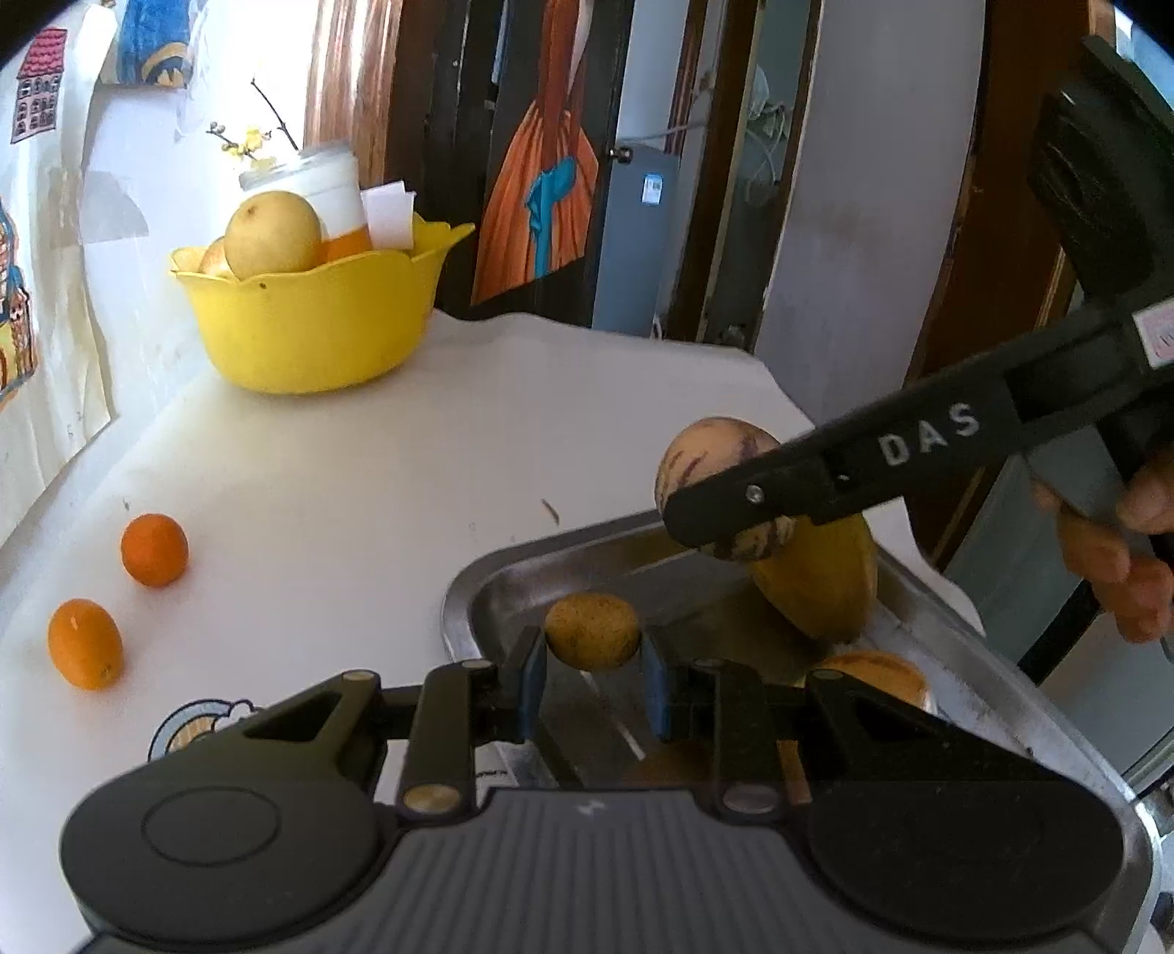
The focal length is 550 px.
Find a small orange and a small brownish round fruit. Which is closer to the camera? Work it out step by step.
Small orange: pixel (152, 541), depth ≈ 16.9 cm
Small brownish round fruit: pixel (593, 630), depth ≈ 13.1 cm
Comparison: 13.1 < 16.9
Closer to the camera: small brownish round fruit
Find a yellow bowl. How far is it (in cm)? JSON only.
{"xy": [332, 326], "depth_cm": 27.2}
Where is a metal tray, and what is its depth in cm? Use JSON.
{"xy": [593, 733], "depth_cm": 16.5}
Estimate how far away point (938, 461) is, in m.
0.088
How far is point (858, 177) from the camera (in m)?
0.993
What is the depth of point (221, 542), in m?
0.206
